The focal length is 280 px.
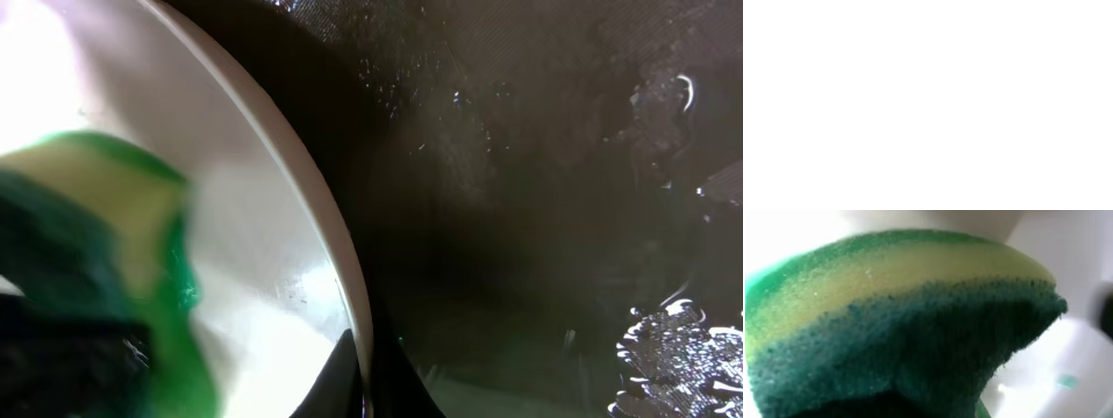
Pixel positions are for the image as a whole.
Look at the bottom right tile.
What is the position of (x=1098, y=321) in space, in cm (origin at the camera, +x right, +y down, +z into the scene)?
(6.8, 0.3, 10.7)

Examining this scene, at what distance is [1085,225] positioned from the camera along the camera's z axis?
92 millimetres

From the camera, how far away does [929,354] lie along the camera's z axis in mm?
69

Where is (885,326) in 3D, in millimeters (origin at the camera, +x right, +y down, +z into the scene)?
(-10, 3, 67)

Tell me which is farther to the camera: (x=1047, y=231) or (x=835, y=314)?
(x=1047, y=231)

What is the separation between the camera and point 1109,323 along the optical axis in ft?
0.339

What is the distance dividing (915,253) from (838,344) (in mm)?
28

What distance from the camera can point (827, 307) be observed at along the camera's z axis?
0.215ft

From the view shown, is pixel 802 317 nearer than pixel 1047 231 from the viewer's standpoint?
Yes

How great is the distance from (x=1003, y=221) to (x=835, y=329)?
0.176ft

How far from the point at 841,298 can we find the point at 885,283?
1.1cm

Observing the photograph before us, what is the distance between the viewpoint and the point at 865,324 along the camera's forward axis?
0.067m

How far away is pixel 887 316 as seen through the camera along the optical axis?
67mm

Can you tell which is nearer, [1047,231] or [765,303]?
[765,303]

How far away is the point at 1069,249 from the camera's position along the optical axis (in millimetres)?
94

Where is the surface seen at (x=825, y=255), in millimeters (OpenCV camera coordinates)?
(-23, -13, 65)

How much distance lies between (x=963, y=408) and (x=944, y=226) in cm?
4.8

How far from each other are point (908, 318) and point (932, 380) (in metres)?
0.017

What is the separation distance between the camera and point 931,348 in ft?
0.226

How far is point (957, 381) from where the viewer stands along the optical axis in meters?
0.072
